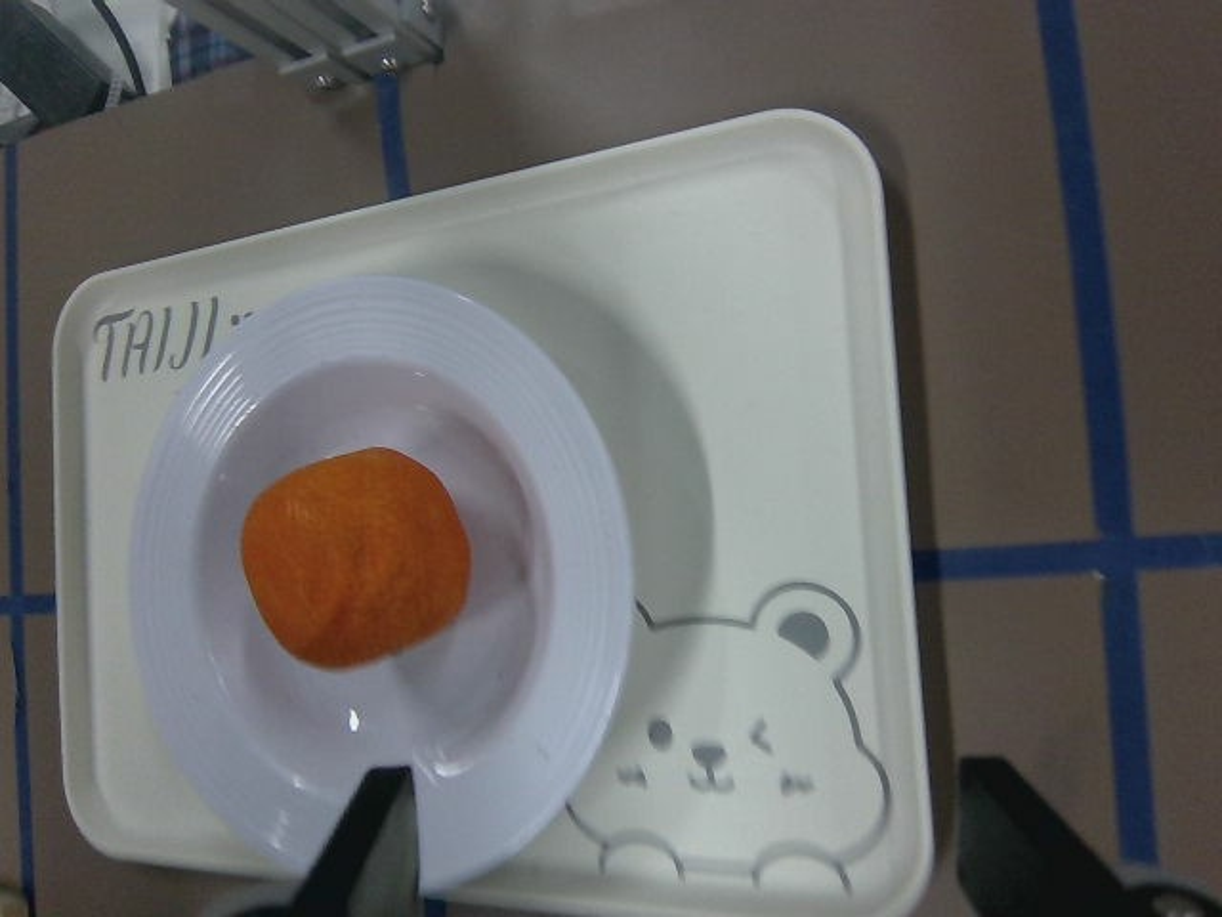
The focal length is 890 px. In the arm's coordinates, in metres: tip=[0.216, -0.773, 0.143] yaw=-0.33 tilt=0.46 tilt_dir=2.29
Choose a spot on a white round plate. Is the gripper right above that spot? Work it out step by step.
White round plate: at (493, 707)
Where the gripper would land: (824, 677)
Error right in the image ≈ -0.121 m
Error up in the image ≈ -0.014 m
Image right, in the arm's axes = (cos(yaw), sin(yaw)) = (cos(-0.33), sin(-0.33)) = (0.946, -0.324)
Image up, in the arm's axes = (-sin(yaw), cos(yaw)) = (0.324, 0.946)
Move = error right · image right + error up · image up = -0.121 · (0.946, -0.324) + (-0.014) · (0.324, 0.946) = (-0.119, 0.026) m
Goal = tip + move = (0.216, -0.773) + (-0.119, 0.026) = (0.097, -0.747) m
Distance to move = √((-0.119)² + 0.026²) = 0.122 m
Lined up (within 0.02 m)? 0.122 ≥ 0.02, so no
